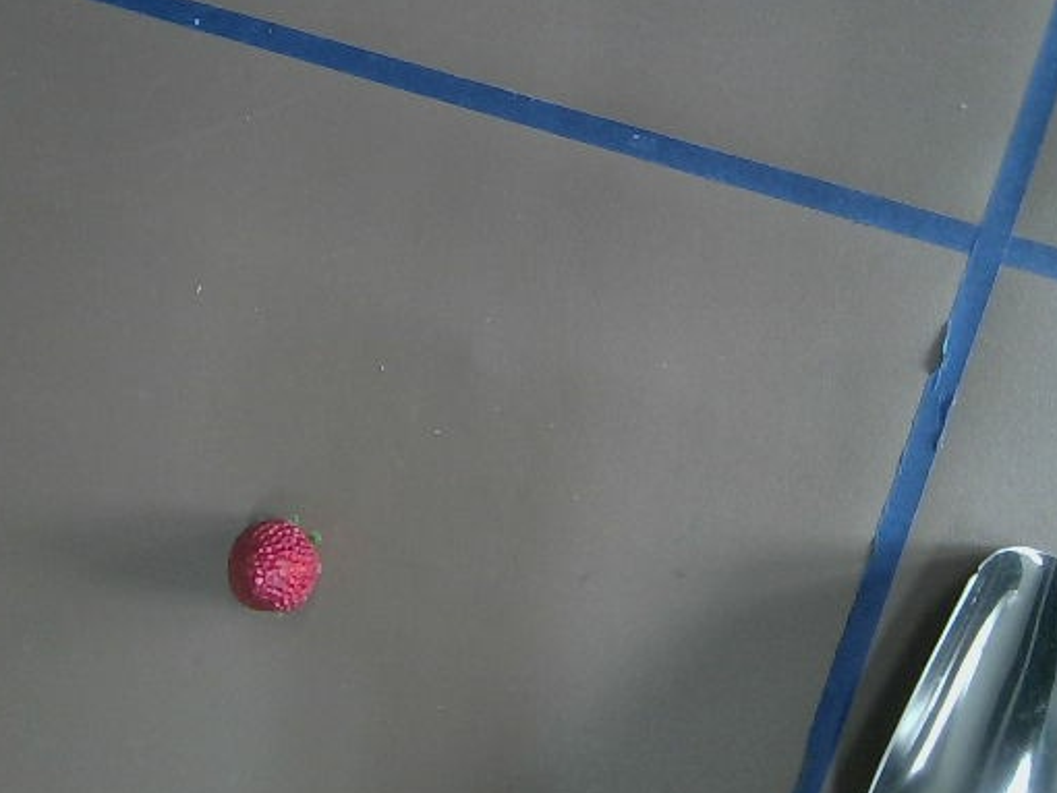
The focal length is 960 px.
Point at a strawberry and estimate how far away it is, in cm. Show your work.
Location: (274, 568)
Opposite edges: (229, 565), (320, 565)
Span in the image = 320 − 229 = 91 px
Physical span ≈ 3.0 cm
Depth = focal length × physical span / span in the image = 960 × 3.0 / 91 = 31.6 cm
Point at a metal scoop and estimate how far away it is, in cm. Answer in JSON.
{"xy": [1012, 748], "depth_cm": 30.1}
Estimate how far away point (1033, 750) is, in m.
0.300
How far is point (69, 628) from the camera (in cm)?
35.5
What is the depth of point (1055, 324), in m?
0.314
